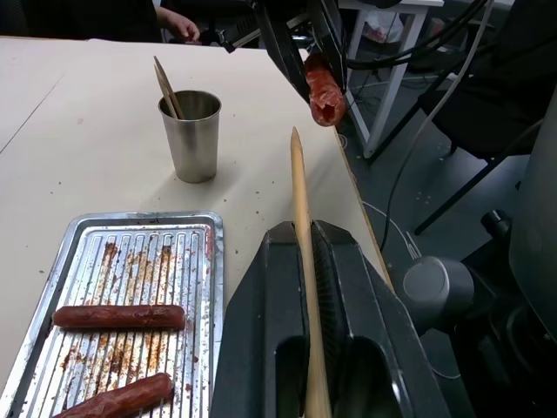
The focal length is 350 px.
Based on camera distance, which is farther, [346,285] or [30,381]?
[30,381]

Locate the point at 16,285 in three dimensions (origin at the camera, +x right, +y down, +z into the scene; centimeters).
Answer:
(-20.3, 5.8, 26.8)

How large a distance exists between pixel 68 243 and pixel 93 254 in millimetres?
24

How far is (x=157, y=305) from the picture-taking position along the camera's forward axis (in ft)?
0.817

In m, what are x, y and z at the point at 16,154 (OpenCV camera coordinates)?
(-0.293, -0.065, 0.387)

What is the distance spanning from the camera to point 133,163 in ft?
1.290

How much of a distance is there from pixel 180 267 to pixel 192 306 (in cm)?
4.0

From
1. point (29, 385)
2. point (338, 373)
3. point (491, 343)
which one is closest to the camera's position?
point (338, 373)

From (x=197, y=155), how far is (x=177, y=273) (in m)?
0.126

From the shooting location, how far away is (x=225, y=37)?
0.309 m

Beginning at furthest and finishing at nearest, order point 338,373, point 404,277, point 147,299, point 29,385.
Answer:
point 404,277 → point 147,299 → point 29,385 → point 338,373

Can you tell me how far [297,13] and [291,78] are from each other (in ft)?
0.131

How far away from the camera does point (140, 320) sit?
0.243m

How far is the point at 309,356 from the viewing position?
0.061 meters

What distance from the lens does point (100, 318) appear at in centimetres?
24.1

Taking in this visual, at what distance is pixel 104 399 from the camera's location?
0.658ft

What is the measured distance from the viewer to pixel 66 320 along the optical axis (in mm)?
239

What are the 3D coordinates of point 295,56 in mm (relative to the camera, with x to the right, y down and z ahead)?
(12, -92, 201)

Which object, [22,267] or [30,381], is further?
[22,267]

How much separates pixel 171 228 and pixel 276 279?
271mm

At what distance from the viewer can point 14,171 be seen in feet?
1.199

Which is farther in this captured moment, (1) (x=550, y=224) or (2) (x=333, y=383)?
(1) (x=550, y=224)

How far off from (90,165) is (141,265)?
0.538ft
